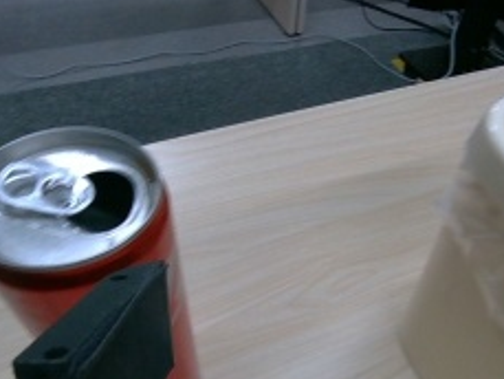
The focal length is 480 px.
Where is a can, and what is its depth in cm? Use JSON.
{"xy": [64, 217], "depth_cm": 13.0}
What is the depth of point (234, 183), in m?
0.346
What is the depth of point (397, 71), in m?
1.631
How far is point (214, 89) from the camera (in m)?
1.459
